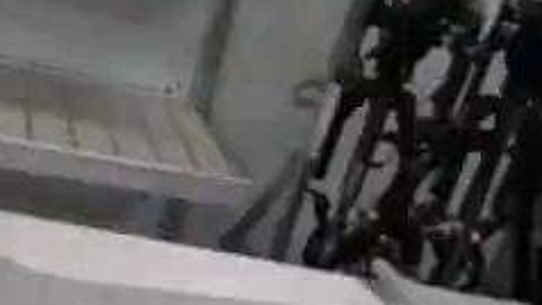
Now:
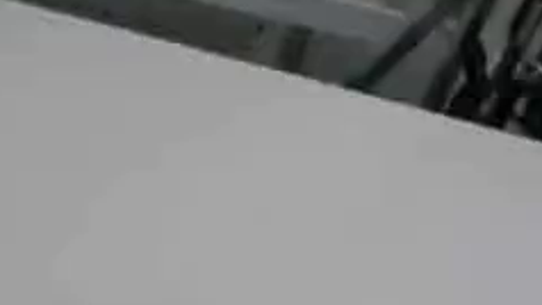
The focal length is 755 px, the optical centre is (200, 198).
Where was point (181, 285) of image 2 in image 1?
out of view
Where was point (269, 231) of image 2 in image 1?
out of view
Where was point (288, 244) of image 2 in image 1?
out of view
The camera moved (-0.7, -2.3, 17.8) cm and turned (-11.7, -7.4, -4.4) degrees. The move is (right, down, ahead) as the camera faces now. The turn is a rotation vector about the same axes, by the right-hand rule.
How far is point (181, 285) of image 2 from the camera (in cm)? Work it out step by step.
Match in image 1: out of view, so can't triangulate
Depth ≈ 25.6 cm
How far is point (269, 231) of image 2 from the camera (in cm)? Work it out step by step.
Match in image 1: out of view, so can't triangulate
Depth ≈ 29.3 cm
